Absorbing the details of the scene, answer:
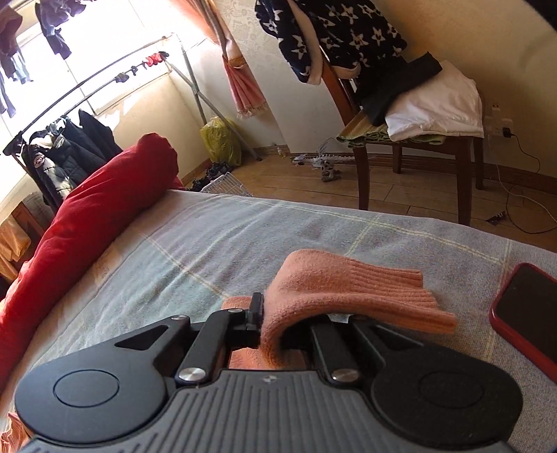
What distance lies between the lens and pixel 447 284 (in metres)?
0.147

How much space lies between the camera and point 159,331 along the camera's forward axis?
3.05 inches

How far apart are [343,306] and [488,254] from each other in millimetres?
146

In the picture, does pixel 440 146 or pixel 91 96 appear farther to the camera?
pixel 91 96

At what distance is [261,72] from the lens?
3.972ft

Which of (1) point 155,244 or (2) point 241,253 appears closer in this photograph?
(2) point 241,253

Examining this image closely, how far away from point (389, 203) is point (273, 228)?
0.824 metres

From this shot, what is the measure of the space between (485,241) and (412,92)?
50.2 centimetres

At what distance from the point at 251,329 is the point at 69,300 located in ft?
1.571

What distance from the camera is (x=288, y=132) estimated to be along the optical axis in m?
1.448

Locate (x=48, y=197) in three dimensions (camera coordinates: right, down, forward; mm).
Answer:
(-1130, -216, 952)

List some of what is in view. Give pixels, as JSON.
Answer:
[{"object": "red-cased phone", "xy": [529, 314]}]

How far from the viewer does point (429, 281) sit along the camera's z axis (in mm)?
156

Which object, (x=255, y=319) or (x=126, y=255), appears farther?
(x=126, y=255)

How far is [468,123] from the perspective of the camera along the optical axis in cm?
38.9

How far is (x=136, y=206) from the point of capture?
542 mm

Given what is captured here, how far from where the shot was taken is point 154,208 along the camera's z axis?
51.0 cm

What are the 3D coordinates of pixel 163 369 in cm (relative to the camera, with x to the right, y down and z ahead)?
(-2.9, 3.6, 6.2)
